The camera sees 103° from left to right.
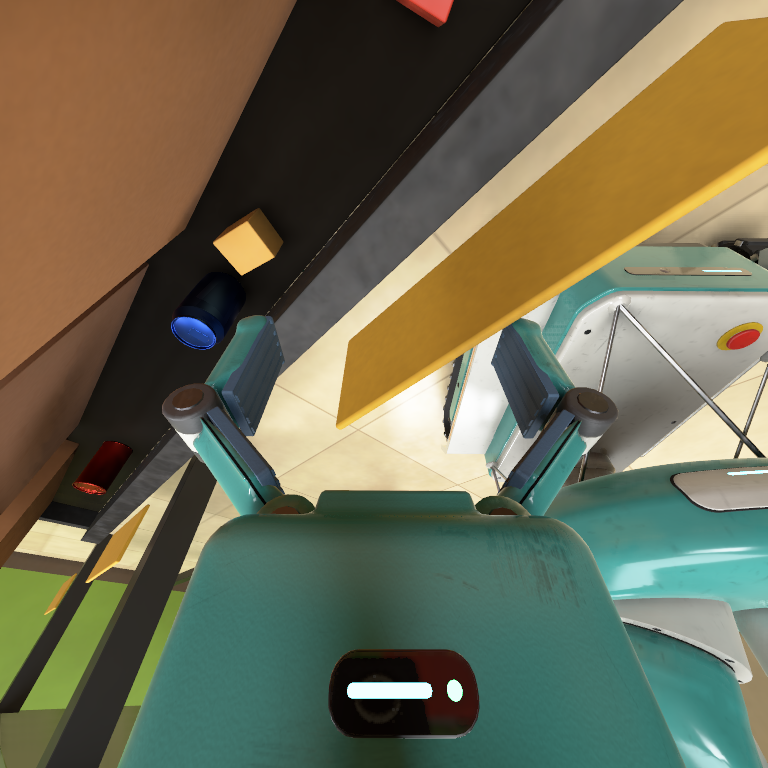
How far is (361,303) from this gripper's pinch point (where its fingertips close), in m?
0.53

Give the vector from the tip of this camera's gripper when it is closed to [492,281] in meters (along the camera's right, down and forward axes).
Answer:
(0.046, -0.026, 0.001)

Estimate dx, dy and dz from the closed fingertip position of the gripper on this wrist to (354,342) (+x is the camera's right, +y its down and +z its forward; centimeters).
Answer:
(-2.3, -1.0, 8.3)

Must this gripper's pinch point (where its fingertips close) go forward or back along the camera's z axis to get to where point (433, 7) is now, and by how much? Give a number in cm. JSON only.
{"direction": "forward", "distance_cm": 11.0}

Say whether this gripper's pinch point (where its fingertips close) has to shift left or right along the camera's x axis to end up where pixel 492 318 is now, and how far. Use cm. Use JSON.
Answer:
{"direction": "right", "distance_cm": 4.2}

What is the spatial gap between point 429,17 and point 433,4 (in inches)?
0.87

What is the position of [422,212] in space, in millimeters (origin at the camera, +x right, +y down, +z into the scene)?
(39, -175, 310)

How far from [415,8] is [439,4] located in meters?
0.03

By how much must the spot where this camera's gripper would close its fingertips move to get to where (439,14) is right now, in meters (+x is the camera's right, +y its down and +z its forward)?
(0.043, -0.282, 0.113)

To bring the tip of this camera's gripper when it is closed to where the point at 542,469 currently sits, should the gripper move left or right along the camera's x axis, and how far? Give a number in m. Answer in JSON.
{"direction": "right", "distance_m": 0.038}

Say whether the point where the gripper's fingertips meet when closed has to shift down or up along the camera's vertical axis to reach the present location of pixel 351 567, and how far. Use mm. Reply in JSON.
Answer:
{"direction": "down", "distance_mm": 49}

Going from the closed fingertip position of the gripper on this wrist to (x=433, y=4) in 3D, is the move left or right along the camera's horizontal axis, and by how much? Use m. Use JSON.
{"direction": "right", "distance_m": 0.038}

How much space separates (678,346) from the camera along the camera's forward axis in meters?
0.43

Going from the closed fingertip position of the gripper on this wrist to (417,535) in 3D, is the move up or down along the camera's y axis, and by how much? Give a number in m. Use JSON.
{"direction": "down", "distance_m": 0.046}

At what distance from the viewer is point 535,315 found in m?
0.47

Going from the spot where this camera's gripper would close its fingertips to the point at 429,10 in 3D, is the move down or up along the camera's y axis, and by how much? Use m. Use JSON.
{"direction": "up", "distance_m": 0.283}

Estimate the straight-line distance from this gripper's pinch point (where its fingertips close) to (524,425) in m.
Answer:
0.07

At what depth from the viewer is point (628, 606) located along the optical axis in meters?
0.28

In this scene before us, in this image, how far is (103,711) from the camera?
57.7cm

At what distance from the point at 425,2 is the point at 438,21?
0.064ft
